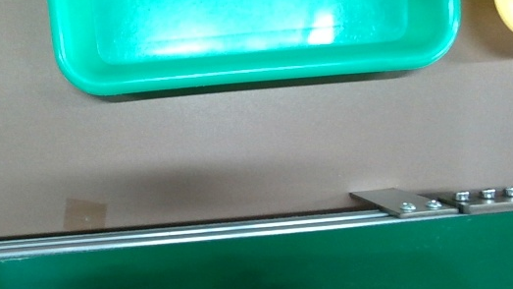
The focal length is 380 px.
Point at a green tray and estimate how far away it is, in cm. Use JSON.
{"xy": [156, 11], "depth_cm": 25.4}
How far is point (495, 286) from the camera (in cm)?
20.7
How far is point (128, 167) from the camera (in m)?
0.268
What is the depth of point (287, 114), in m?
0.264
